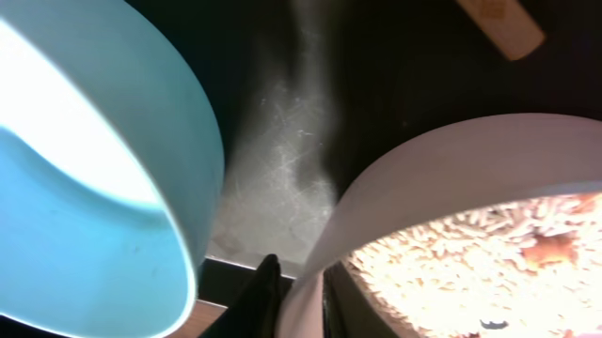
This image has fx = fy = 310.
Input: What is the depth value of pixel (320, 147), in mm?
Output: 96 millimeters
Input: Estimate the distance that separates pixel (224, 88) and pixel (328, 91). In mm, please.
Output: 32 millimeters
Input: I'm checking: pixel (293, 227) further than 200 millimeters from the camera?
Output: No
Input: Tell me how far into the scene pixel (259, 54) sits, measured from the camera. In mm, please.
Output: 84 millimeters
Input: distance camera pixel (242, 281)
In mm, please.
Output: 145 millimeters
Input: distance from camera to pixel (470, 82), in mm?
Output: 77 millimeters
